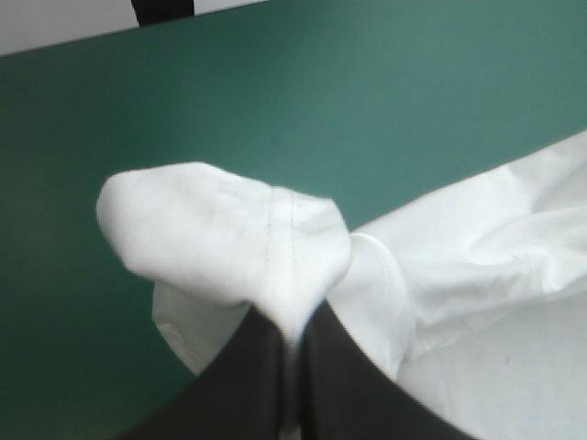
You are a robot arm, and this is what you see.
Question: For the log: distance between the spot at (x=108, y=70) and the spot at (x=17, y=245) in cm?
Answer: 19.2 cm

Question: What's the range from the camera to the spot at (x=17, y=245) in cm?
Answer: 38.8 cm

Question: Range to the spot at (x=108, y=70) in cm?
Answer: 46.3 cm

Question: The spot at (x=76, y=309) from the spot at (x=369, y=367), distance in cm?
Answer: 34.7 cm

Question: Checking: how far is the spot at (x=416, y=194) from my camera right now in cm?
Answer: 40.7 cm

